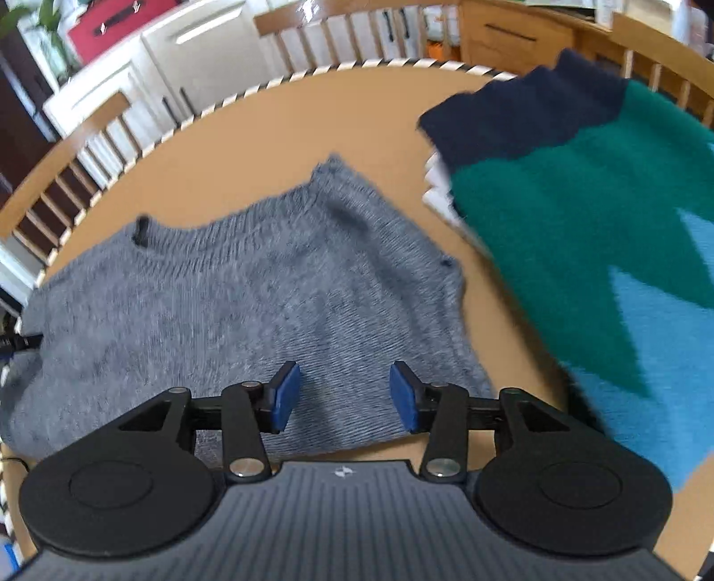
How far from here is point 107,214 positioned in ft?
1.317

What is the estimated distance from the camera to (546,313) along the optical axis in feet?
0.433

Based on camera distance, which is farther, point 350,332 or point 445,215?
point 445,215

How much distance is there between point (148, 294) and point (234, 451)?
0.765ft

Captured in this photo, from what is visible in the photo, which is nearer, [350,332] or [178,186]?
[350,332]

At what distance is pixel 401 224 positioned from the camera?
0.665ft

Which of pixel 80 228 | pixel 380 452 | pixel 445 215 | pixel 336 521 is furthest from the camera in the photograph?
pixel 80 228

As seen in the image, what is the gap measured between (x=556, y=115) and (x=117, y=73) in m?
1.230

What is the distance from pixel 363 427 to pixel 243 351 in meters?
0.085

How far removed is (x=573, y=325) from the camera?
120 mm

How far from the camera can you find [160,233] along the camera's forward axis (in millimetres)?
269

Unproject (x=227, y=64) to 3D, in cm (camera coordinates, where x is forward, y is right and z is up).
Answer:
(86.5, -40.7, 80.1)

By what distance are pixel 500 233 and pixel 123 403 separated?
10.06 inches

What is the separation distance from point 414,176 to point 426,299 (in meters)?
0.142

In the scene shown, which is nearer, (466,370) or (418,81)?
(466,370)

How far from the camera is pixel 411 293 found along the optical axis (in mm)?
186

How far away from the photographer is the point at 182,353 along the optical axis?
0.205m

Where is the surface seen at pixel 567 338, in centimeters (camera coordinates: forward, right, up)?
(12.1, 9.6, -1.7)

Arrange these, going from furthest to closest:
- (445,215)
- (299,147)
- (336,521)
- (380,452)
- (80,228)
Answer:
(80,228), (299,147), (445,215), (380,452), (336,521)

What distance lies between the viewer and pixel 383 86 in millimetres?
392

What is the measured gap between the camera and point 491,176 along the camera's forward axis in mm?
172

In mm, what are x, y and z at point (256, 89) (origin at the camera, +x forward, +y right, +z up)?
(510, -168, 391)

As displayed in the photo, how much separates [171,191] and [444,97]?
36.7 centimetres
